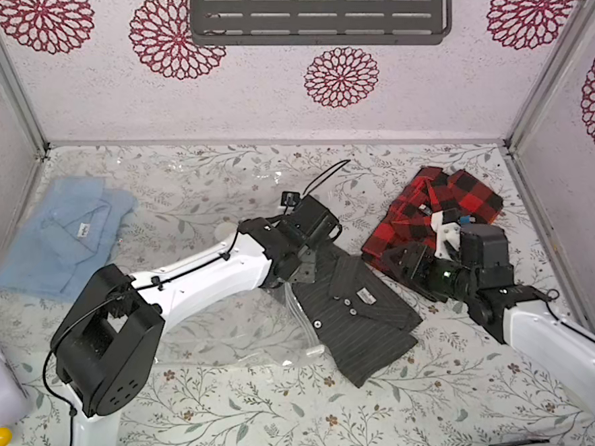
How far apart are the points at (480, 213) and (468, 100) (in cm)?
29.4
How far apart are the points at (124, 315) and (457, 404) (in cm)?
61.9
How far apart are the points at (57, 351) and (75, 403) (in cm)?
6.0
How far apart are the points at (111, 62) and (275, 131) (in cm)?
42.3
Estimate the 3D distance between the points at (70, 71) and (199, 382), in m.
0.72
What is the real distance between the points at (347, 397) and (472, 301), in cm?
30.6
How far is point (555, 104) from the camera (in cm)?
113.4
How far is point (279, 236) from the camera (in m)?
0.66
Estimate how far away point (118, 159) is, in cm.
120.3
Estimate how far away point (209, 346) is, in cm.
91.4
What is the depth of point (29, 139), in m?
1.23
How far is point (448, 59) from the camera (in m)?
1.11
